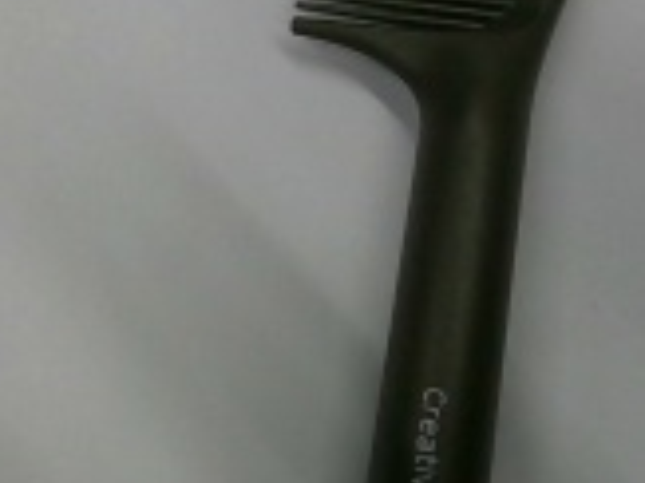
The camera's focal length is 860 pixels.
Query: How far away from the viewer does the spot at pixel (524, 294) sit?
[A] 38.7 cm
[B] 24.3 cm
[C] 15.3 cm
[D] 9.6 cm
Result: [C]
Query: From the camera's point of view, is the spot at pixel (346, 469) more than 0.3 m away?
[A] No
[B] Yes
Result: [A]
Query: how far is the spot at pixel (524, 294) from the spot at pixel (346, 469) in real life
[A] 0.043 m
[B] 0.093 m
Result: [A]
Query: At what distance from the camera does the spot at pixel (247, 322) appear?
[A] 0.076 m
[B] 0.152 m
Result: [B]
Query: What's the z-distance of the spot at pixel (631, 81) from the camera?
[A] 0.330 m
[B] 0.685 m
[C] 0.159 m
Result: [C]
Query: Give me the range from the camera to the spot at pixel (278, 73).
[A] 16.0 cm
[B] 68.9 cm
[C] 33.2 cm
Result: [A]
